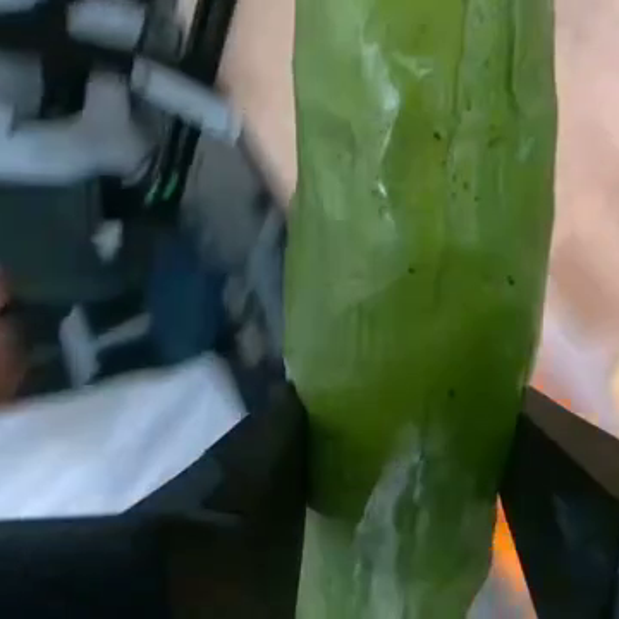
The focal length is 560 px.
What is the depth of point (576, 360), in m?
0.355
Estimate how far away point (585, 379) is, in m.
0.352
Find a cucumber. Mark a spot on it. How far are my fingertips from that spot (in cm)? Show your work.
Where the fingertips would meet: at (415, 405), depth ≈ 10.9 cm
Cucumber: at (422, 214), depth ≈ 7.7 cm
Forward = object depth - fingertip depth = 7.7 - 10.9 = -3.2 cm
Right of the fingertips ≈ -0.2 cm
Down from the fingertips ≈ -3.2 cm
Straight-line distance = sqrt(forward^2 + right^2 + down^2) = sqrt((-3.2)^2 + (-0.2)^2 + (-3.2)^2) = 4.5 cm
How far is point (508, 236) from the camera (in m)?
0.079
